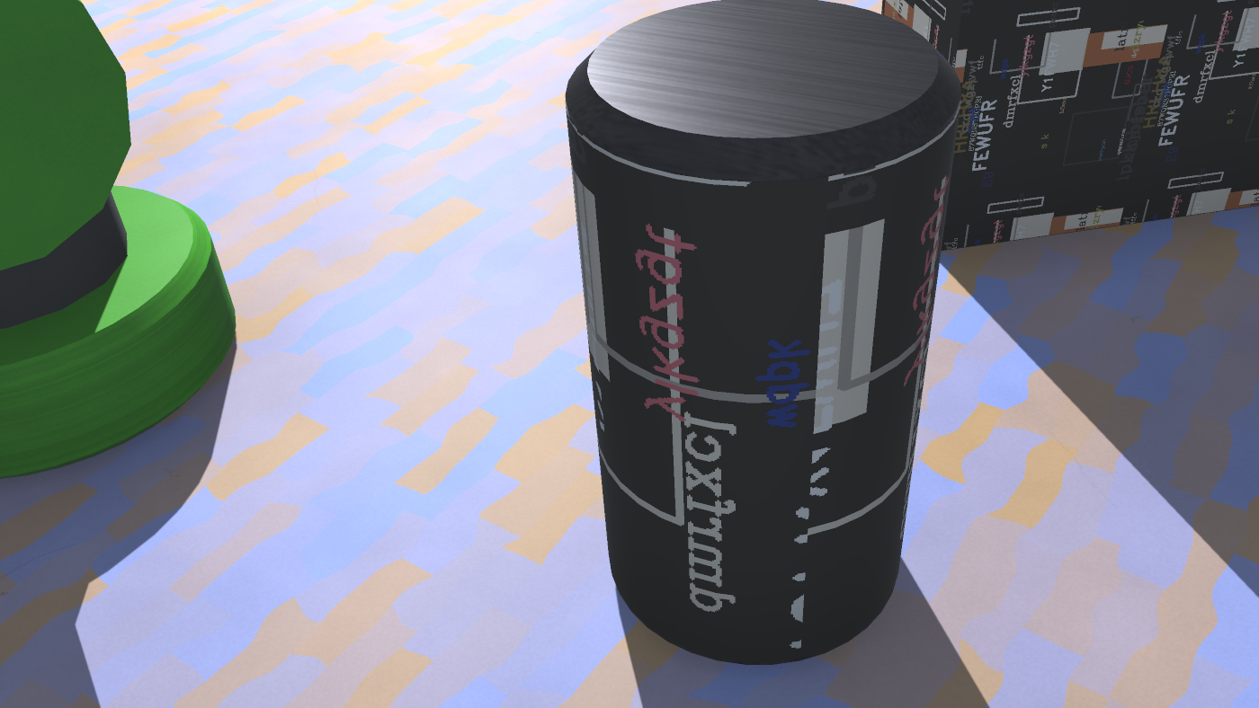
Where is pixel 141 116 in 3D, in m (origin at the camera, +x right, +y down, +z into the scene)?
(-0.207, -0.101, 0.479)

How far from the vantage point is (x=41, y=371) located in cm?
28.2

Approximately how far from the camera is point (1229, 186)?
1.198 ft

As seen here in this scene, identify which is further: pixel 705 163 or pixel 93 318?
pixel 93 318

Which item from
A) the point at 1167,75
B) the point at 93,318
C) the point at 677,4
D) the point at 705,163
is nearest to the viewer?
the point at 705,163

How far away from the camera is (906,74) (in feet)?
0.593

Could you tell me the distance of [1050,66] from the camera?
328 millimetres

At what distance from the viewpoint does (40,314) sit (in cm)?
29.6

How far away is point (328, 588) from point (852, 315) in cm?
14.6

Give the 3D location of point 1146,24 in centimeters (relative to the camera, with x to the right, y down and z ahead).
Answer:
(14.9, -9.5, 32.5)

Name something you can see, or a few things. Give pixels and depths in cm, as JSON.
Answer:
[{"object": "can", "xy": [759, 310], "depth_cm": 17.9}]

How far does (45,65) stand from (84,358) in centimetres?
7.4

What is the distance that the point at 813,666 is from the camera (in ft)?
0.779

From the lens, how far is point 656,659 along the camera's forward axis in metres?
0.241

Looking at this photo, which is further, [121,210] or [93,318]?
[121,210]

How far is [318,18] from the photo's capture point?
56.1 cm

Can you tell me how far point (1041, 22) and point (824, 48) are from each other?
0.523ft

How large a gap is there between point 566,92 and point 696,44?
0.024 m
